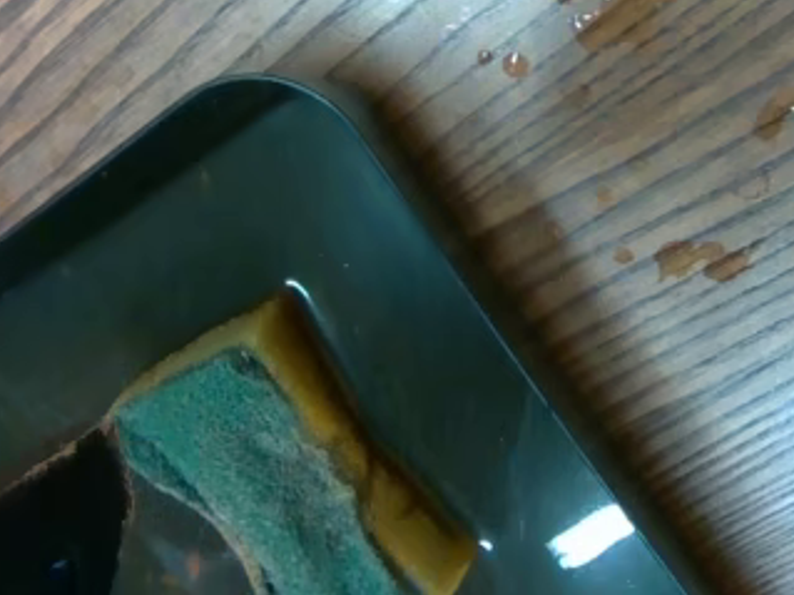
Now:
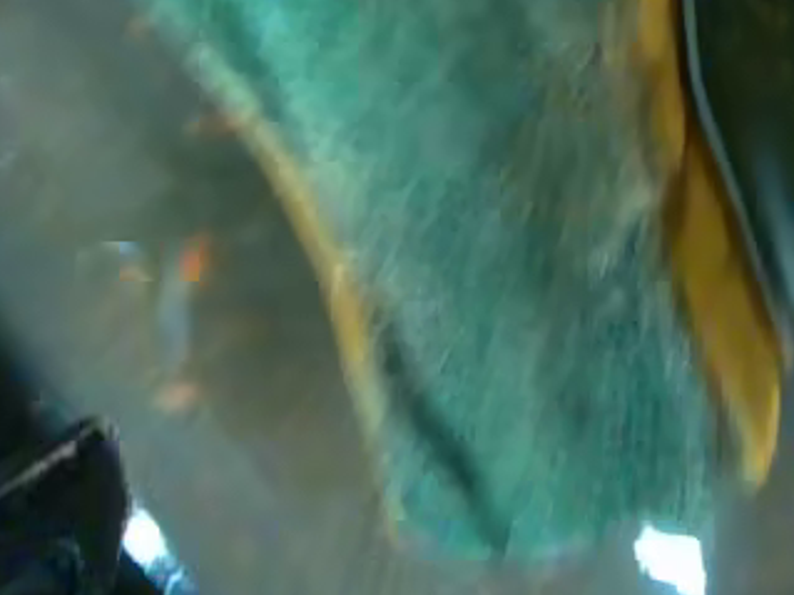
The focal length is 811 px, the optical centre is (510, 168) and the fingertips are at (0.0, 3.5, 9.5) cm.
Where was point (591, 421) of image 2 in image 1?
out of view
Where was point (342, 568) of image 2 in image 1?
out of view
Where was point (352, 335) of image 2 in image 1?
[251, 584]
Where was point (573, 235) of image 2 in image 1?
[311, 518]
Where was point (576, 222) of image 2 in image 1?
[310, 513]
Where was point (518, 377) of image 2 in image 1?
[316, 590]
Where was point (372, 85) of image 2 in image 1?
[217, 484]
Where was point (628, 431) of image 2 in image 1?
out of view
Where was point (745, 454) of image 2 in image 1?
out of view
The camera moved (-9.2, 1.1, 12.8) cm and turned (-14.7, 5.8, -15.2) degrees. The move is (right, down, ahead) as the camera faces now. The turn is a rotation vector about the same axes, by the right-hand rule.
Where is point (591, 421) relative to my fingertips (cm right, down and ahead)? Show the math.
Same point in image 1: out of view, so can't triangulate
Estimated depth: about 9.3 cm
Right of the camera = (x - centre x) * depth / focal length = (591 - 510) * 9.3 / 811 = 0.9 cm
Down from the camera = (y - centre y) * depth / focal length = (421 - 168) * 9.3 / 811 = 2.9 cm
From the fingertips = (right, down, depth) - fingertips = (0.9, 2.9, 9.3) - (0.0, 3.5, 9.5) = (0.9, -0.6, -0.2) cm
Between the fingers? yes
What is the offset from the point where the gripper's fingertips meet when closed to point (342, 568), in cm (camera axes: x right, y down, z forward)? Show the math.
Same point in image 1: out of view, so can't triangulate
Estimated depth: about 15.5 cm
Right of the camera = (x - centre x) * depth / focal length = (342 - 510) * 15.5 / 811 = -3.2 cm
Down from the camera = (y - centre y) * depth / focal length = (568 - 168) * 15.5 / 811 = 7.6 cm
From the fingertips = (right, down, depth) - fingertips = (-3.2, 7.6, 15.5) - (0.0, 3.5, 9.5) = (-3.2, 4.1, 6.0) cm
Between the fingers? no
